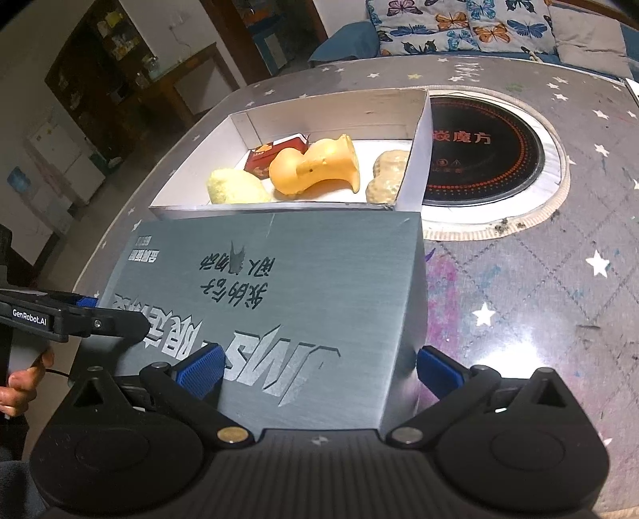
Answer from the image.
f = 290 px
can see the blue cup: No
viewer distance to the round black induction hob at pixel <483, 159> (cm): 25.1
